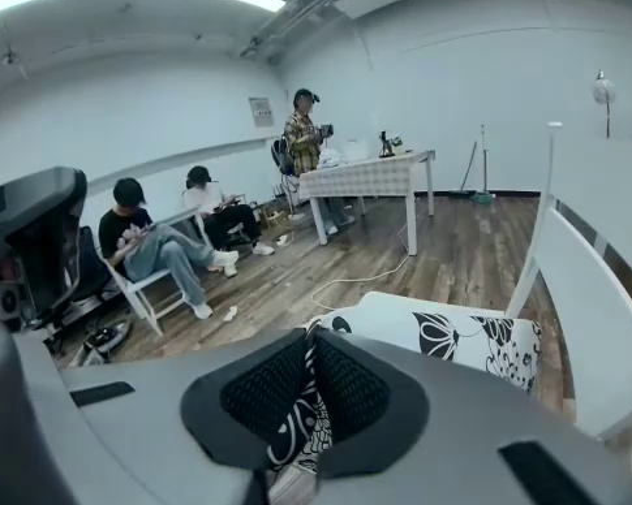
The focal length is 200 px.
more distant: the surface at (x=343, y=136) or the surface at (x=167, y=316): The surface at (x=343, y=136)
the surface at (x=395, y=107) observed depth: 2.23 m
the surface at (x=437, y=99) range from camera: 1.87 m
farther object (the surface at (x=166, y=159) | the surface at (x=142, y=332)): The surface at (x=166, y=159)
distance from the surface at (x=437, y=99) to the surface at (x=166, y=159): 3.66 m
